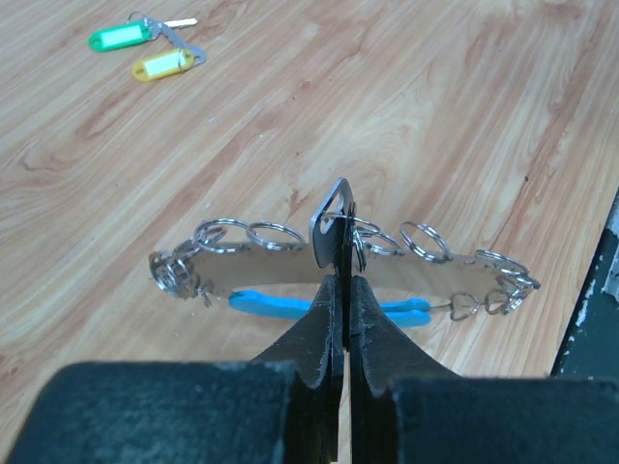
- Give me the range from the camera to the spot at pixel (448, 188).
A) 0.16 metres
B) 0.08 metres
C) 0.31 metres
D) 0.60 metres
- C
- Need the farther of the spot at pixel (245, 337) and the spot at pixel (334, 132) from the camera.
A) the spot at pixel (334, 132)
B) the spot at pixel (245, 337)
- A
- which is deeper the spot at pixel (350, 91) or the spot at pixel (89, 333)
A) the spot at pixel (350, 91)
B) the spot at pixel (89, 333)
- A
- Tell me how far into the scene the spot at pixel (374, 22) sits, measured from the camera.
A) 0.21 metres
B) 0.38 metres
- B
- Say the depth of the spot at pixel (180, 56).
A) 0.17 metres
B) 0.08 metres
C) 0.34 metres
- C
